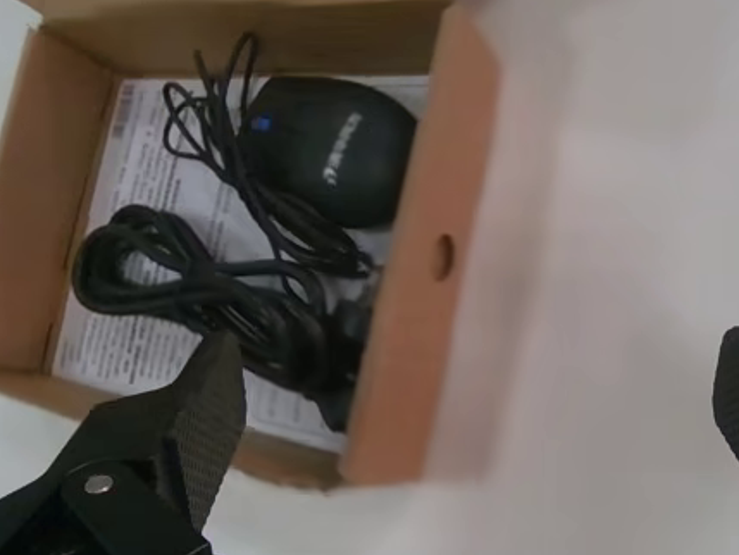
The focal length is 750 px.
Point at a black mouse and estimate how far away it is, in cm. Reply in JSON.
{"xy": [324, 128], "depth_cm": 30.9}
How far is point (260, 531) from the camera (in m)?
0.342
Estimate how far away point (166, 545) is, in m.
0.086
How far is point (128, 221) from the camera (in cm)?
37.6
